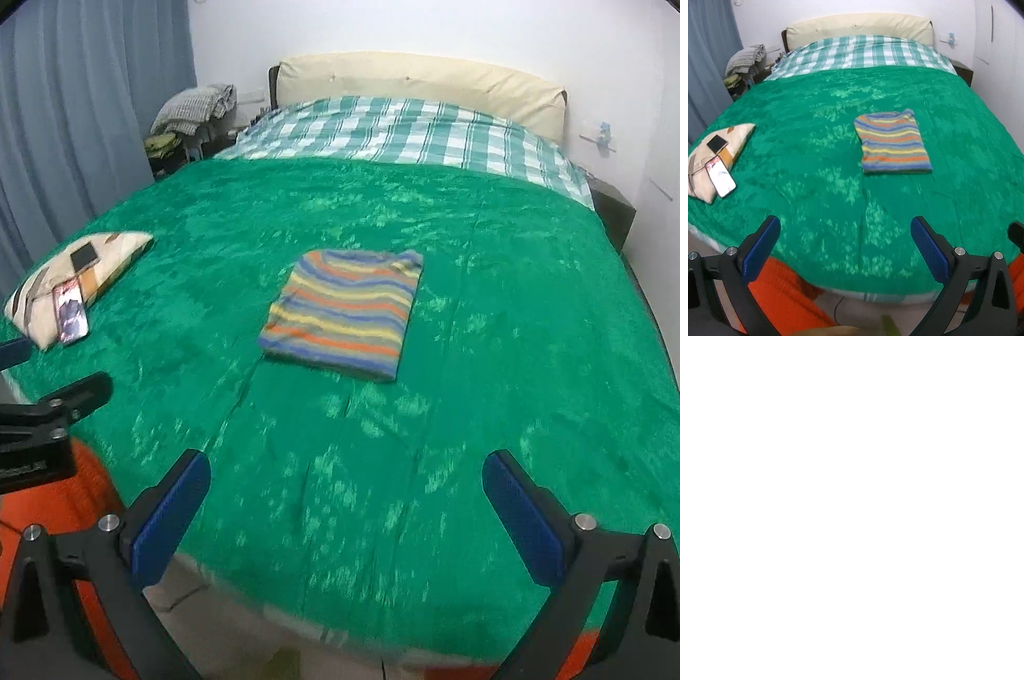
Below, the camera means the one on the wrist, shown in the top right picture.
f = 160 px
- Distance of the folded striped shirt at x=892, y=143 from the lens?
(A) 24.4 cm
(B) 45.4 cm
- B
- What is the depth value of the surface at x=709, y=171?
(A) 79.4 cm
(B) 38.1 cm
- B
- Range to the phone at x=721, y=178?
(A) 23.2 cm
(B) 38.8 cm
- B
